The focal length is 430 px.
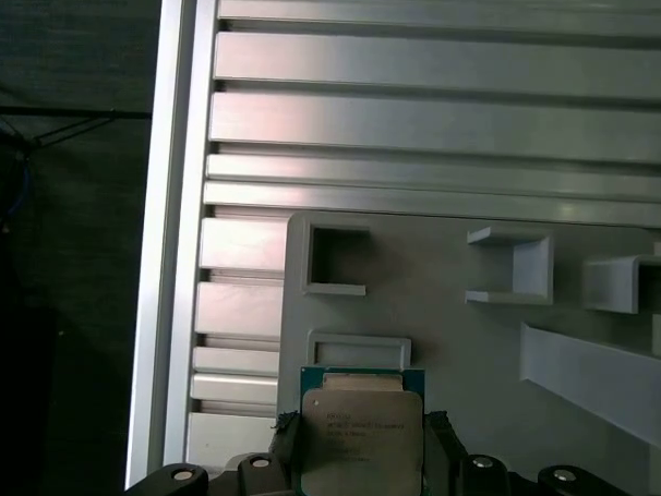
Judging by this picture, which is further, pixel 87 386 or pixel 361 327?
pixel 87 386

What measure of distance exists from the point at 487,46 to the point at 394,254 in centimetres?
14.3

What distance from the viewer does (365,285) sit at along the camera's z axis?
0.256 meters

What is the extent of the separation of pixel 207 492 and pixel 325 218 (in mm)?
177

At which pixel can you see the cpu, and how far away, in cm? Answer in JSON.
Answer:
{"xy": [362, 437], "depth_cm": 14.9}

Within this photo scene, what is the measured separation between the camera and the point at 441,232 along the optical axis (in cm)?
25.7

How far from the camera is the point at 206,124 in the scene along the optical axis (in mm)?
273

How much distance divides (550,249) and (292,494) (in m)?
0.178

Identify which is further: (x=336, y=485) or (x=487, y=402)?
(x=487, y=402)

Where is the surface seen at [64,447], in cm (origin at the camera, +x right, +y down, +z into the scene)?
(-68.2, 51.3, 109.6)

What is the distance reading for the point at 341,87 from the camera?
273 mm

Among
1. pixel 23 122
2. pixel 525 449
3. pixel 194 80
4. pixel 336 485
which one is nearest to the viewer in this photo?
pixel 336 485

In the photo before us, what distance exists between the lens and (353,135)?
0.269m

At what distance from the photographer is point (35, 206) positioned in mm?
1145

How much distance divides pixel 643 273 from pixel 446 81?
15.7 cm

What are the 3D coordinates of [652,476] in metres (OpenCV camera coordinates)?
(0.190, 0.135, 0.247)

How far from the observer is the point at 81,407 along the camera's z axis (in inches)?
43.20

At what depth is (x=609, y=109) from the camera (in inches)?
10.42
